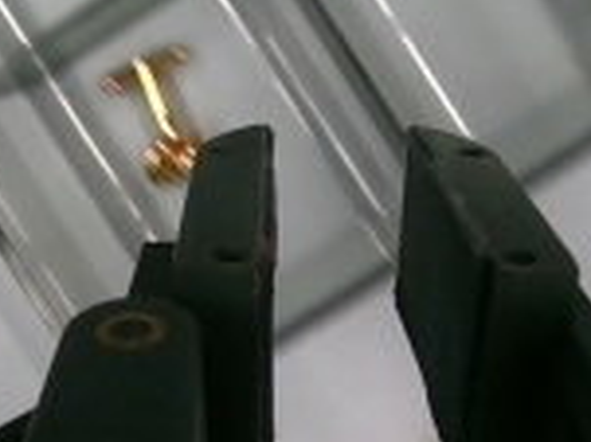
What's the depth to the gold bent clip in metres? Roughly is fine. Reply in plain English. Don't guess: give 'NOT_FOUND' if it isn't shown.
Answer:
Somewhere near 0.16 m.
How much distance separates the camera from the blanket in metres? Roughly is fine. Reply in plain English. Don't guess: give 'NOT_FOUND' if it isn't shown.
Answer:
NOT_FOUND
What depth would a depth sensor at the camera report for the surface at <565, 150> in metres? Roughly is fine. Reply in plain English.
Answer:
Looks like 0.17 m.
